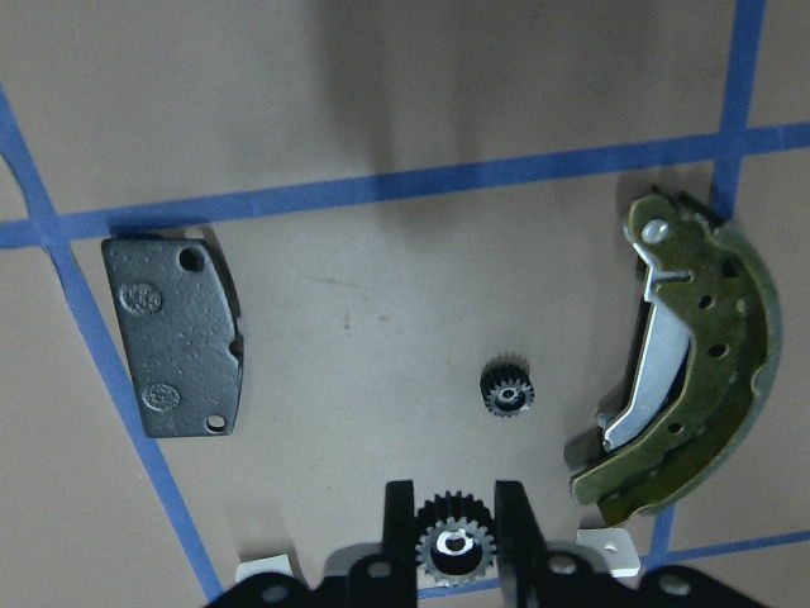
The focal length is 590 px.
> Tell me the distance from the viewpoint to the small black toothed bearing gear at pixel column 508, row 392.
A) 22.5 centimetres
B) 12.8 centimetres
A)
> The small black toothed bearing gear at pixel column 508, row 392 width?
1.9 centimetres
